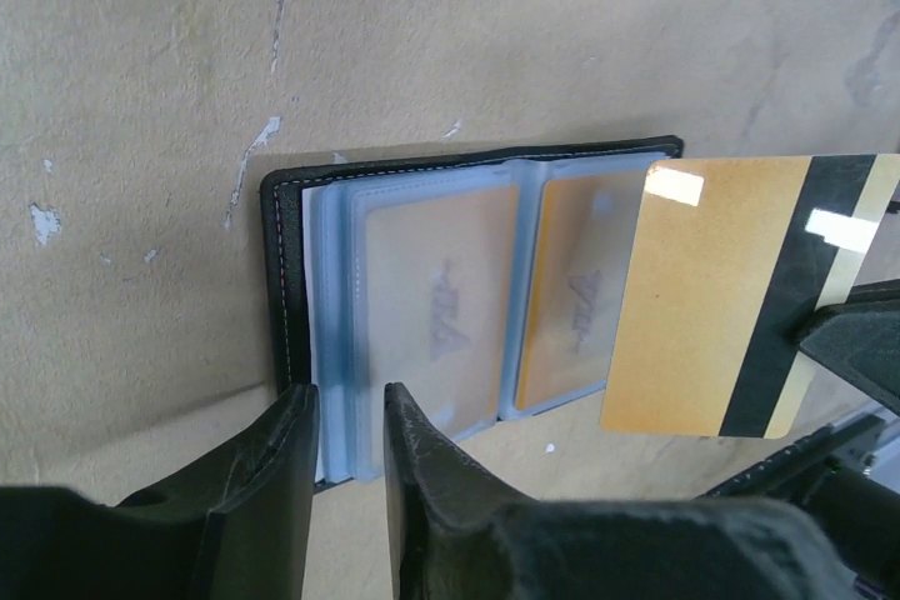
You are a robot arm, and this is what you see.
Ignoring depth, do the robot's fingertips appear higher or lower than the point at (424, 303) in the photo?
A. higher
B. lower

B

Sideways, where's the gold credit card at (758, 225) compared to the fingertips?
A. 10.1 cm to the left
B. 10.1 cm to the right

B

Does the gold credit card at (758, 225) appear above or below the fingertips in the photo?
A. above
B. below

A

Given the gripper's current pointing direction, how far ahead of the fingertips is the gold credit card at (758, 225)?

2.1 cm.

